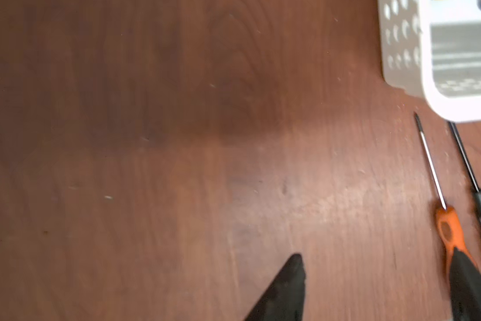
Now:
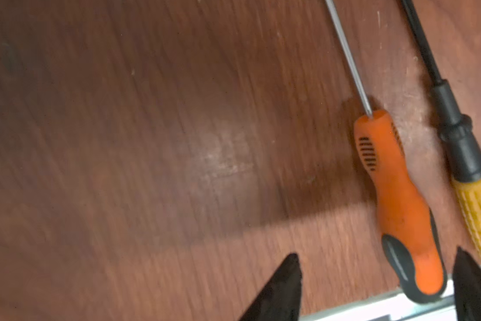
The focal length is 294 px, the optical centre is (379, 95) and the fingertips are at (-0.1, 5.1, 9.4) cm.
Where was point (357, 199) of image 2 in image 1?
[432, 259]
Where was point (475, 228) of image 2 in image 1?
out of view
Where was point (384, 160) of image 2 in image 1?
[453, 234]
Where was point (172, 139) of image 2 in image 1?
[346, 224]
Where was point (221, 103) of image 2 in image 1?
[371, 204]
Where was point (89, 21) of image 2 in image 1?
[321, 166]
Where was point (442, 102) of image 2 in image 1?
[479, 201]
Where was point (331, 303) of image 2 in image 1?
out of view
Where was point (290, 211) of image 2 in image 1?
[398, 267]
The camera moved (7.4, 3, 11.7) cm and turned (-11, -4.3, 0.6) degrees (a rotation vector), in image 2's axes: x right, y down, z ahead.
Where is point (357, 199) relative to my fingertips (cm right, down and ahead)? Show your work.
In image 1: (432, 259)
Lens distortion: small
Without the rotation = (432, 259) rotated by (11, 4.3, -0.6) degrees = (451, 193)
Shift in x = 451 - 357 = 94 px
Pixels from centre = 451 - 379 = 72 px
Depth = (focal length * move right - pixels from centre * move ahead) / shift = (294 * 7.4 - 72 * 11.7) / 94 = (2175.6 - 842.4) / 94 = 1333.2 / 94 = 14.2 cm
Right of the camera ~ -1.1 cm
Down from the camera ~ 4.7 cm
From the fingertips = (right, down, depth) - fingertips = (-1.1, 4.7, 14.2) - (-0.1, 5.1, 9.4) = (-1.0, -0.4, 4.8) cm
Would closing now pinch that exact spot? no
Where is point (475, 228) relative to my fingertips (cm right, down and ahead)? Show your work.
In image 1: out of view, so can't triangulate
Depth ~ 13.7 cm
Right of the camera ~ 4.5 cm
Down from the camera ~ 5.8 cm
From the fingertips = (right, down, depth) - fingertips = (4.5, 5.8, 13.7) - (-0.1, 5.1, 9.4) = (4.6, 0.7, 4.3) cm
Would closing now pinch that exact spot? no
